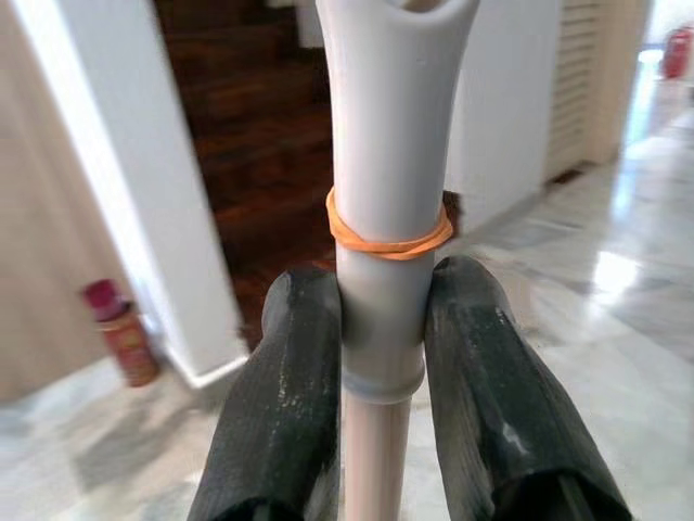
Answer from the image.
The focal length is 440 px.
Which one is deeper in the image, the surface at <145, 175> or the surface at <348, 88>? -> The surface at <145, 175>
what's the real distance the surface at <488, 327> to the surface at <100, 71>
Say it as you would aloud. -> Thirty-five inches
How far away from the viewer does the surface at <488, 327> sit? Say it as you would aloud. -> Three inches
